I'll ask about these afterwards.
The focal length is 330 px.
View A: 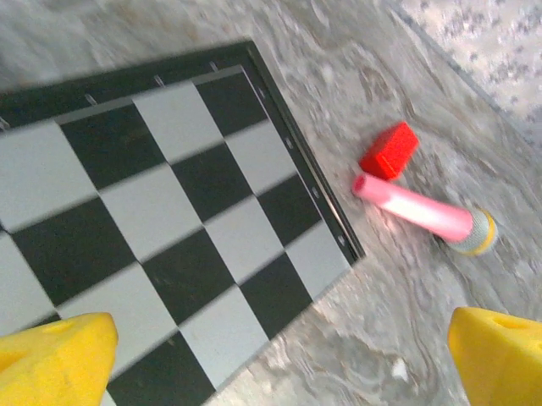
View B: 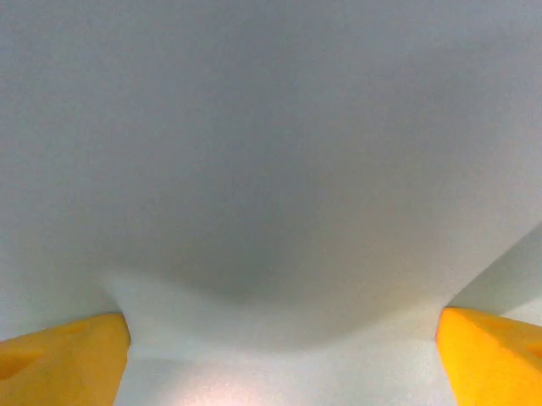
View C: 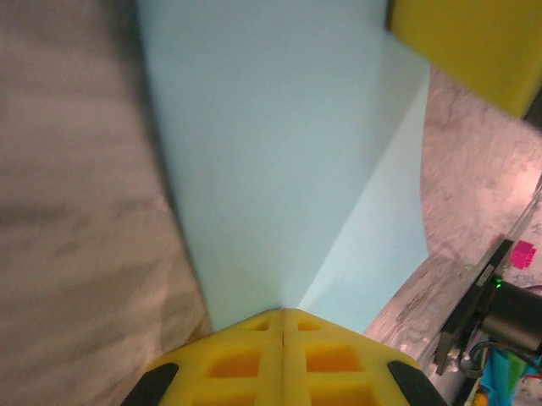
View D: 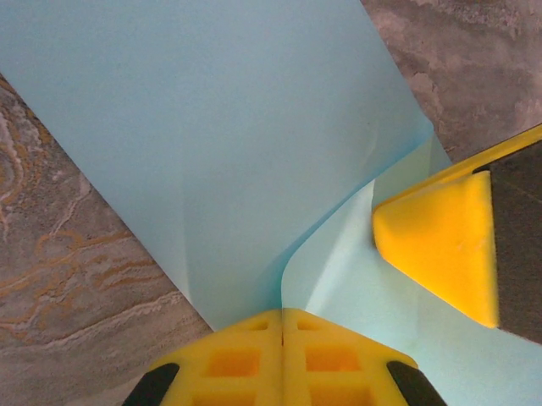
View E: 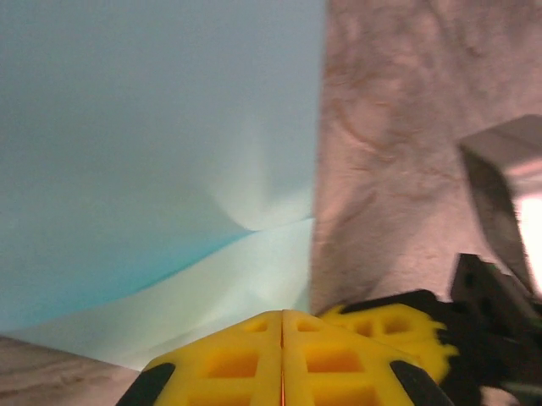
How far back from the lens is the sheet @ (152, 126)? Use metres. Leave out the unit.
0.083
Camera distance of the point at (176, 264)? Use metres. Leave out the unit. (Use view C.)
0.062
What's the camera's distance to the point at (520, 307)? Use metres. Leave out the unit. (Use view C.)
0.327
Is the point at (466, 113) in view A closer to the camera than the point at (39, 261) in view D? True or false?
False.
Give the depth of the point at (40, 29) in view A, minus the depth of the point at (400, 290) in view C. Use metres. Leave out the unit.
0.035
